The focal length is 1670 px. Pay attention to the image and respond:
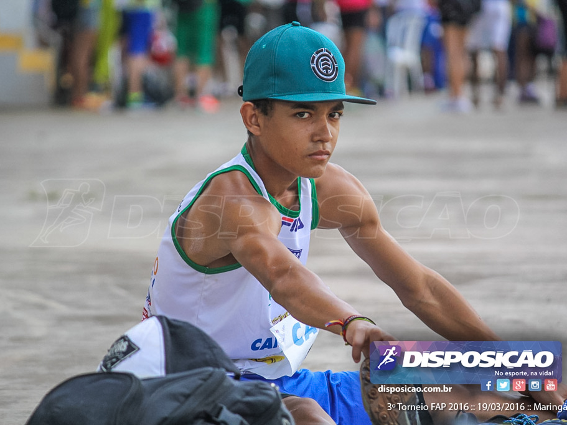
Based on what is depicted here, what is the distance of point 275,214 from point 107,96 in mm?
21259

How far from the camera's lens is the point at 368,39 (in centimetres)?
2724

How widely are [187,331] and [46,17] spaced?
2047cm

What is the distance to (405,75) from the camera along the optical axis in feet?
98.8

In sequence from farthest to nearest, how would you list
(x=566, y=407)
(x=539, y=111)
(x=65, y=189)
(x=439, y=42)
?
(x=439, y=42), (x=539, y=111), (x=65, y=189), (x=566, y=407)

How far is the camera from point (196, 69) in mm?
24571

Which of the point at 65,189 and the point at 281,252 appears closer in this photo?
the point at 281,252

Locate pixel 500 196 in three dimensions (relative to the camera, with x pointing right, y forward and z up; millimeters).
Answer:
(1649, 12674, 123)

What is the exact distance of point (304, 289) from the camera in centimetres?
431

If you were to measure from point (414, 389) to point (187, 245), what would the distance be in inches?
38.9

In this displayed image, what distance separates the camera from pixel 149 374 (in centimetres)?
389

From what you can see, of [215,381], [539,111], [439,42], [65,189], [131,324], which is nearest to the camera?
[215,381]

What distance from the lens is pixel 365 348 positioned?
12.5ft

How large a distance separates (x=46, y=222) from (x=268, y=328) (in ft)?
22.9

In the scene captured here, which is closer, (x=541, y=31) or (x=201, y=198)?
(x=201, y=198)

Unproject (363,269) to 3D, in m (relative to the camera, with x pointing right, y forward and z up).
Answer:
(0.46, 9.49, -0.32)

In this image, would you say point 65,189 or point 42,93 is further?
point 42,93

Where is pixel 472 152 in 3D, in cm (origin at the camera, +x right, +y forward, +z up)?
(188, 1656, 60)

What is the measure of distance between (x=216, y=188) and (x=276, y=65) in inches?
17.7

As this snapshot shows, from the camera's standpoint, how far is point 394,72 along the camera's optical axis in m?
28.7

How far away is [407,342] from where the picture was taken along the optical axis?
3.97 m

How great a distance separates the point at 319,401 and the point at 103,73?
19736 mm

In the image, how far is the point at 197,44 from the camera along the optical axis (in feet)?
79.2
